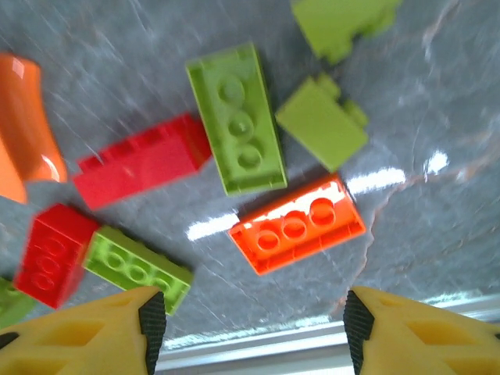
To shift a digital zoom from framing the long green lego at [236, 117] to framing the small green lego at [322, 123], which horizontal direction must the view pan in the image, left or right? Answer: Right.
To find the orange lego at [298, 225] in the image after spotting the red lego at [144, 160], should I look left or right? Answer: Right.
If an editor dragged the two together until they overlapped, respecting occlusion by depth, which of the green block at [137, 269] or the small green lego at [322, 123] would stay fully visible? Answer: The small green lego.
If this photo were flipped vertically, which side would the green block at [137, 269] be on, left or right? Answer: Left.
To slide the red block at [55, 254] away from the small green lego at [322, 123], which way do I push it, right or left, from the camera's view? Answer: Left.
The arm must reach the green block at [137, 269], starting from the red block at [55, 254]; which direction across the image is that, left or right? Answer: Right.
